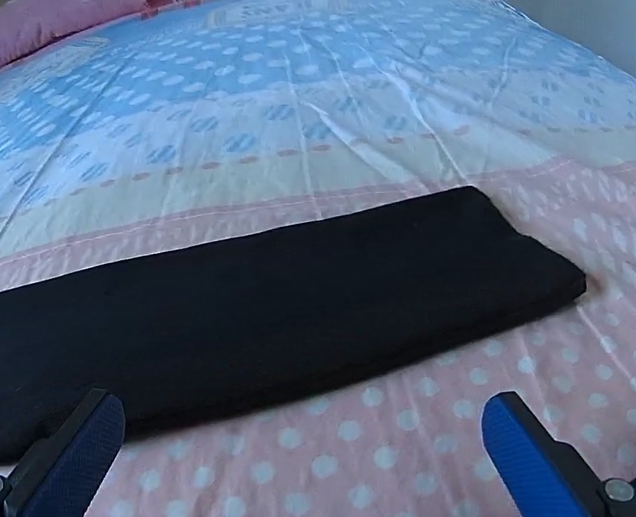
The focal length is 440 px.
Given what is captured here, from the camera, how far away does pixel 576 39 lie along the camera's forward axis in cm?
144.2

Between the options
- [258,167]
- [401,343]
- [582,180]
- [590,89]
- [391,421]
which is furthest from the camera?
[590,89]

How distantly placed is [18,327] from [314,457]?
21.9cm

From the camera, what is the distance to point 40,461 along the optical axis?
6.9 centimetres

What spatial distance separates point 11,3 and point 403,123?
57.40 inches

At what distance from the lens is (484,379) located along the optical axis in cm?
18.3

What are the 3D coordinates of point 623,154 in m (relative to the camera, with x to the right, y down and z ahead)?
(0.269, -0.093, 0.309)

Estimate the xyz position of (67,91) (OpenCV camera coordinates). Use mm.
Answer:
(-432, -296, 635)

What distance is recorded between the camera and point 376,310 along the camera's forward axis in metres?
0.22

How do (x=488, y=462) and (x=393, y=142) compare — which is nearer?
(x=488, y=462)

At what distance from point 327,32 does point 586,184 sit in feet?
1.62

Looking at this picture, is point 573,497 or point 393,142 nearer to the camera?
point 573,497

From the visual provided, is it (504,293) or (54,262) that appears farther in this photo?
(54,262)

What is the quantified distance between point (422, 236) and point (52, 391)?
232 mm

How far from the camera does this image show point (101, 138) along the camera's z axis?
44.3cm

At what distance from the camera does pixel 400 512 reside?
0.470ft

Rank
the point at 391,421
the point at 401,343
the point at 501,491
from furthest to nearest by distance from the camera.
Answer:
the point at 401,343, the point at 391,421, the point at 501,491

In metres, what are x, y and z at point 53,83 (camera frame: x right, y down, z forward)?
(-0.513, -0.348, 0.695)

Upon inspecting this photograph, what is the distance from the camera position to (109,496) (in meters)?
0.16

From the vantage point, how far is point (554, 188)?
28.3 cm

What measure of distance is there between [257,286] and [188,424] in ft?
0.30

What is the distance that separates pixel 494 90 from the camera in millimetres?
427

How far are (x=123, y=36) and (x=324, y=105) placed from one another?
0.75 metres
